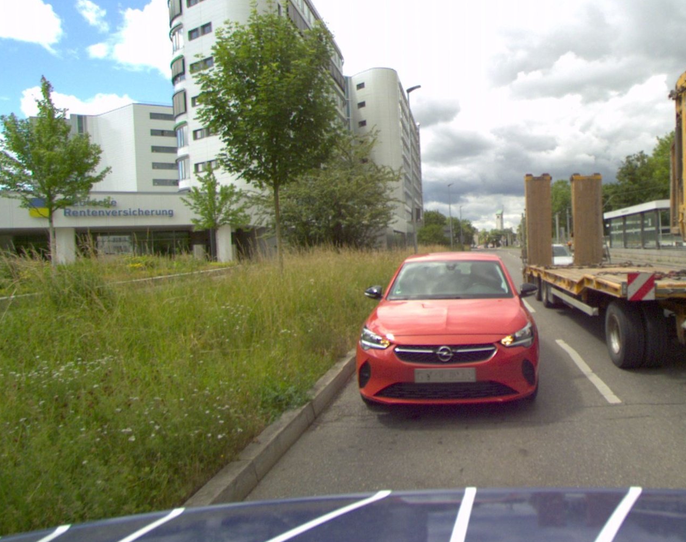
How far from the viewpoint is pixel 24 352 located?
6233 mm

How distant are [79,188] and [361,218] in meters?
9.17

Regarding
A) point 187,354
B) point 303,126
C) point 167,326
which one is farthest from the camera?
point 303,126

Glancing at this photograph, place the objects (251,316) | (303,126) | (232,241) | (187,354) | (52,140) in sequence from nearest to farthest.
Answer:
(187,354)
(251,316)
(303,126)
(52,140)
(232,241)

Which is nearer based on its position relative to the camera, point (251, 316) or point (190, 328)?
point (190, 328)

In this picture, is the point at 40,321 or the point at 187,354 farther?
the point at 40,321

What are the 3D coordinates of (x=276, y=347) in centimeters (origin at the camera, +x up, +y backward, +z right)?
(-89, -622, -69)

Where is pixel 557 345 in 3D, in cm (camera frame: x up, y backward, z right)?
(-120, -724, 341)

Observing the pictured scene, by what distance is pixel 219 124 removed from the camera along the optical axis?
1166 centimetres

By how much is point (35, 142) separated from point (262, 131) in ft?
34.6

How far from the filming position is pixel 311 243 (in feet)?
74.1

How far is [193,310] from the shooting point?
721 centimetres

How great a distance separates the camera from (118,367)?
6.01 m

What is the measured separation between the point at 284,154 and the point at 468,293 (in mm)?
6498

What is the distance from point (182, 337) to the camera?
6.63 metres

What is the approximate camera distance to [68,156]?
60.8ft

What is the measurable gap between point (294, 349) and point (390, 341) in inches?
75.6

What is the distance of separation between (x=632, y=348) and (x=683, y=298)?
768 mm

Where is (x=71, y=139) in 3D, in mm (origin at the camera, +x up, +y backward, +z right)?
(4243, -18120, -8175)

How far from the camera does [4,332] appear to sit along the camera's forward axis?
25.2 feet

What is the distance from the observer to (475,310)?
15.8 feet

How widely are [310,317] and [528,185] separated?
8448mm

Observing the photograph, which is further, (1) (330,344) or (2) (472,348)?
(1) (330,344)
